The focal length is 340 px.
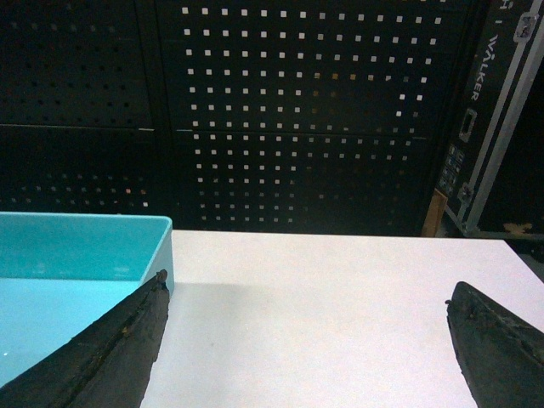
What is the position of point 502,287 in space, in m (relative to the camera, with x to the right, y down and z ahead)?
(0.310, 0.106, 0.466)

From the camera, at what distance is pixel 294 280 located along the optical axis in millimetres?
459

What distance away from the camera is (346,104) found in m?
0.73

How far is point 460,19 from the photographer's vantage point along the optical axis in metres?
0.65

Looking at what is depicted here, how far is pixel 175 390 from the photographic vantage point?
32.7 cm

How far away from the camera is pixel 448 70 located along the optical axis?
695mm

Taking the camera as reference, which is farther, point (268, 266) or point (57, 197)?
point (57, 197)

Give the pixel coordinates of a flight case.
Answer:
(489, 119)

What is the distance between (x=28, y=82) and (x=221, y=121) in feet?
1.36

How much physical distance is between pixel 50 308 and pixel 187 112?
485 mm

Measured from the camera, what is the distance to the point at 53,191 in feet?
2.78

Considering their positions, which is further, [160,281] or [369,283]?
[369,283]

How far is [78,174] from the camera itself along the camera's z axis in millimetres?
825

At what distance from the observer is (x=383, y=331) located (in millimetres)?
391

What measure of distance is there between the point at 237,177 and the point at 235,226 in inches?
5.50

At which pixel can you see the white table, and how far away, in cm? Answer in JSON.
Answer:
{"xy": [323, 290], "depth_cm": 44.6}

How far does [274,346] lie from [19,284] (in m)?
0.34

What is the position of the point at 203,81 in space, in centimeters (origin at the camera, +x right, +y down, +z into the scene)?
(-15.6, -27.2, 71.0)

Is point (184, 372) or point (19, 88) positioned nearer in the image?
point (184, 372)
